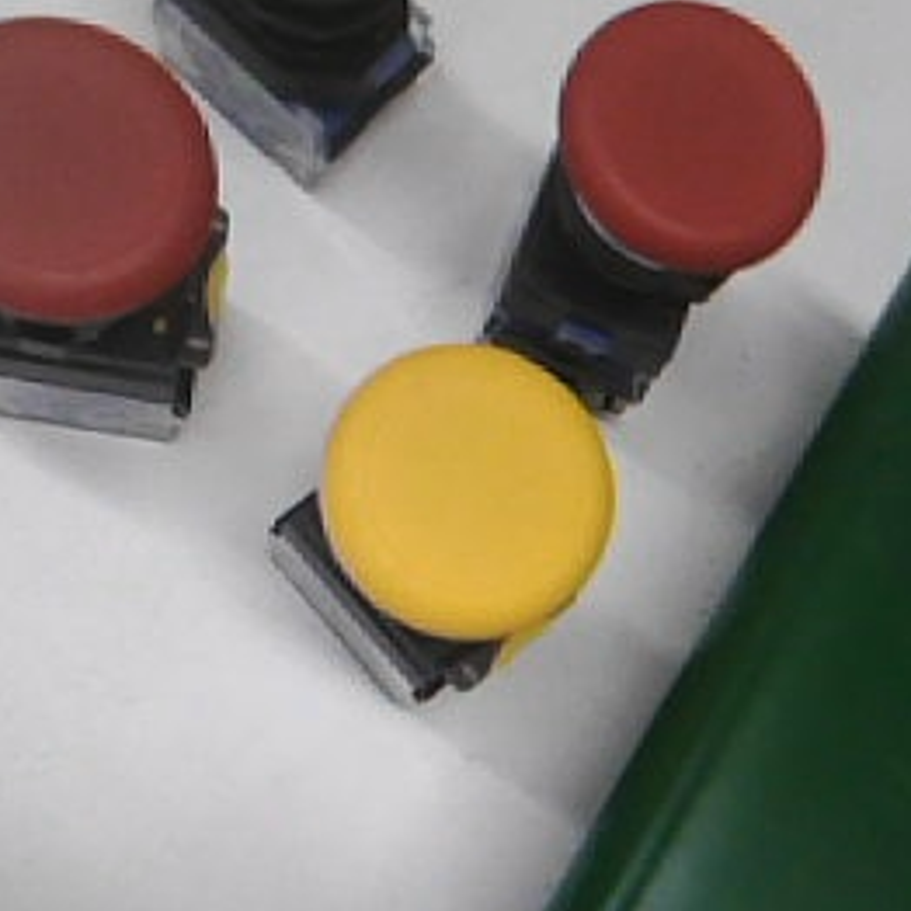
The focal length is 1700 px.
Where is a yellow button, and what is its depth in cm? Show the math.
Location: (464, 478)
Edge pixels: (467, 345), (467, 638)
Size in the image = 638 - 345 = 293 px
Real size ~ 3.8 cm
Distance from the camera = focal length * real size / size in the image = 1700 * 3.8 / 293 = 22.0 cm
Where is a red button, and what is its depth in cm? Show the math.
Location: (53, 175)
Edge pixels: (55, 19), (55, 321)
Size in the image = 321 - 19 = 302 px
Real size ~ 3.9 cm
Distance from the camera = focal length * real size / size in the image = 1700 * 3.9 / 302 = 22.0 cm
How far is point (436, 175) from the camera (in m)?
0.301
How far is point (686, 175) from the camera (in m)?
0.233
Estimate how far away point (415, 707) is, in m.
0.288
